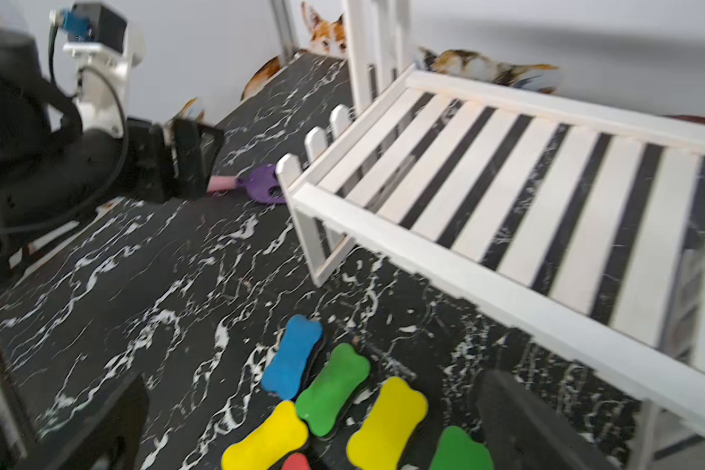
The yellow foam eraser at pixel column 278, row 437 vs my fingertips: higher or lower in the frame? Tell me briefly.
The yellow foam eraser at pixel column 278, row 437 is lower in the frame.

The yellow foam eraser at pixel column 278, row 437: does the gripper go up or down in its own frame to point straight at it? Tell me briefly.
It's down.

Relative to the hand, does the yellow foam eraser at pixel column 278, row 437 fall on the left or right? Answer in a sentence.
Aligning the TCP with the yellow foam eraser at pixel column 278, row 437 requires a shift to the left.

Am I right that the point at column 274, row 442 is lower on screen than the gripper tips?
Yes.

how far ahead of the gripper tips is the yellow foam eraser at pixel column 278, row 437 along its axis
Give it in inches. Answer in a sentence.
The approach-axis offset between the TCP and the yellow foam eraser at pixel column 278, row 437 is 4.6 inches.

